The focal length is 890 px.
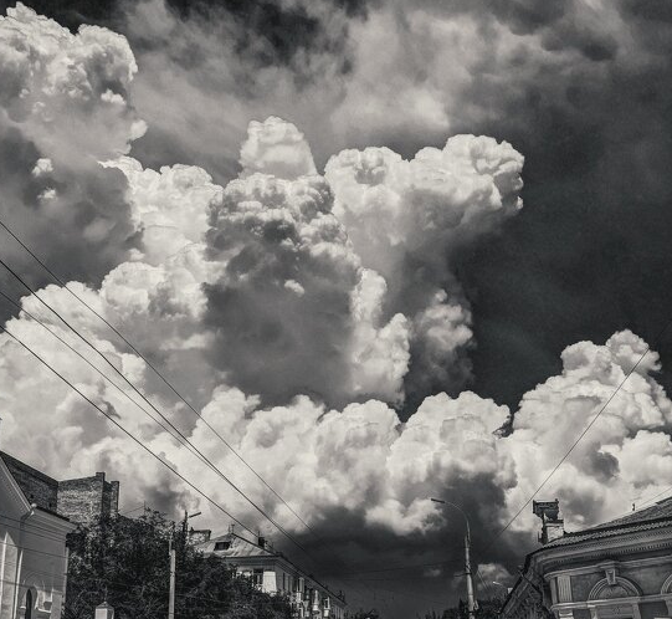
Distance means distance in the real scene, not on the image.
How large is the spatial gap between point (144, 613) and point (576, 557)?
25.1 meters

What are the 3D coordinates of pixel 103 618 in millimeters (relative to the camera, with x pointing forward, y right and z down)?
(36780, -9817, 13050)

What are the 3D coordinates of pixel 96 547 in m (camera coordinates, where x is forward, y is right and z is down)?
(50.15, -13.79, 13.69)

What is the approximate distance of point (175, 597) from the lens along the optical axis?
155ft

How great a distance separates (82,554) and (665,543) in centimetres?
3771

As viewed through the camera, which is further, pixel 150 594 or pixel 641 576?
pixel 150 594

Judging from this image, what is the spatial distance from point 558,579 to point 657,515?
13.7ft

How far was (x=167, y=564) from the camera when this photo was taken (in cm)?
4781

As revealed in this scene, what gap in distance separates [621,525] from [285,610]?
2062 inches

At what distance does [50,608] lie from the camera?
120ft

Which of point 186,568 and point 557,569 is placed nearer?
point 557,569

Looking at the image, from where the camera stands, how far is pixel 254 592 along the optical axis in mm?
70622

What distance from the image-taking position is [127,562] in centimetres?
4812

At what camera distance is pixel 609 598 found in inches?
1081

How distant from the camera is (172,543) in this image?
4186 centimetres

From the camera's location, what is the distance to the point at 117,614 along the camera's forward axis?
4541 cm

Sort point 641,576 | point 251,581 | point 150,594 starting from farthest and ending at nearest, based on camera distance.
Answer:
1. point 251,581
2. point 150,594
3. point 641,576

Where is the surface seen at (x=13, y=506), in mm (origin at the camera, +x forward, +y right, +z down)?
(34293, -12724, 7763)

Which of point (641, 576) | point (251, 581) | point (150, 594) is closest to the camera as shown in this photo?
point (641, 576)

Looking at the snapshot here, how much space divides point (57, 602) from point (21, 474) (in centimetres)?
1901

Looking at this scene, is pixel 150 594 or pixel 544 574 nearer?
pixel 544 574

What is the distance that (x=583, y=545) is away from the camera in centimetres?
2853

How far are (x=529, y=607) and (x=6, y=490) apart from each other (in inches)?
988
